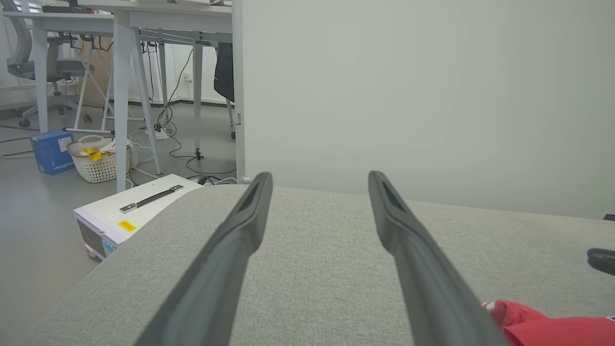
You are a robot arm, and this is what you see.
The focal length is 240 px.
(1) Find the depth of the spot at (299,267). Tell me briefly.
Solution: Close to 30.0 cm.
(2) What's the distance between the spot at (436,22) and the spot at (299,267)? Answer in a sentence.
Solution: It comes to 58.6 cm.
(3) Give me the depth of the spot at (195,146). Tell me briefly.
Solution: 142.7 cm, roughly.
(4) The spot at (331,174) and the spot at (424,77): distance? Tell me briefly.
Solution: About 34.6 cm apart.
